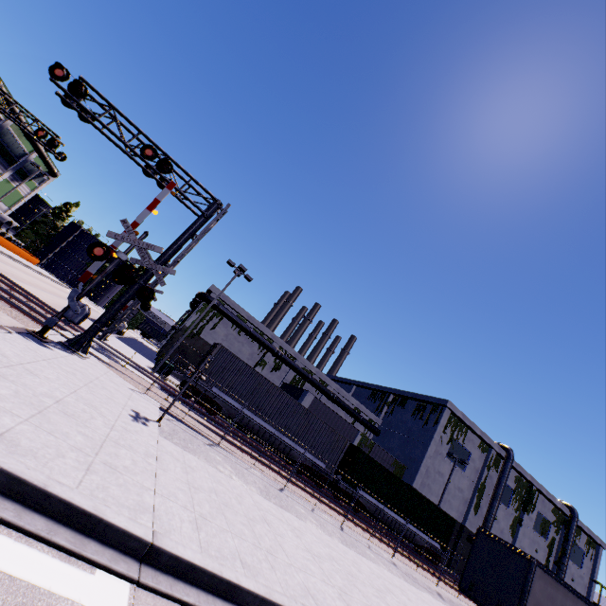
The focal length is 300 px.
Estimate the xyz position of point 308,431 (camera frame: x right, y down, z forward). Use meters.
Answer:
(0.37, 9.19, 21.70)

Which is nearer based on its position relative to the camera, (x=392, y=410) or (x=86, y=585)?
(x=86, y=585)

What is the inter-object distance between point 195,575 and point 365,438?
33639 mm

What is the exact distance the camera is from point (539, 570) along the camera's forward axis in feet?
41.5

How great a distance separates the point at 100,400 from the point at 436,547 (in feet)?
95.9

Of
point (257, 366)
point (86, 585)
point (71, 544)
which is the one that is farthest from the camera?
point (257, 366)

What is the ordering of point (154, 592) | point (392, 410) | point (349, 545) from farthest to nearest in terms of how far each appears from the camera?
point (392, 410) > point (349, 545) > point (154, 592)

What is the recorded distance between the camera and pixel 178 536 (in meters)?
4.79

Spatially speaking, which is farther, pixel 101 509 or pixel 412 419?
pixel 412 419

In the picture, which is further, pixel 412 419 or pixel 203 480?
pixel 412 419

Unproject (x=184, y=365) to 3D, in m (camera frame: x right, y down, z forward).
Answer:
(-12.65, 6.70, 32.25)

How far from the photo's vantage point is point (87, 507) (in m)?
3.98

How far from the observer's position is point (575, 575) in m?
45.1

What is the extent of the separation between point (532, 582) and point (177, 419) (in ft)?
53.5

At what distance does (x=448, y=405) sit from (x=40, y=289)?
44188 mm

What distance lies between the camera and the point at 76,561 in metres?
3.52

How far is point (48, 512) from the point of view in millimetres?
3801

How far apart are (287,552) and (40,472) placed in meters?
5.74

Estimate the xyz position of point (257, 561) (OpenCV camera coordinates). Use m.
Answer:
(-0.87, 4.91, 5.77)

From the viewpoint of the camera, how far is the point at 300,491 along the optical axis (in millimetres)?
16297

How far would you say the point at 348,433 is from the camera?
111 ft

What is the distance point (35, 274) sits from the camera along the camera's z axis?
3862cm

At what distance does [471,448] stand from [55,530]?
151 feet
